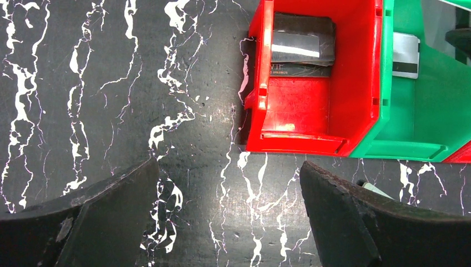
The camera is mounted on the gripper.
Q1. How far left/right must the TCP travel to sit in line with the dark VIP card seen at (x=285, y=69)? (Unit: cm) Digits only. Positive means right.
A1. 6.8

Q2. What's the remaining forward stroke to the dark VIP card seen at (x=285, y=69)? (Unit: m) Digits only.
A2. 0.166

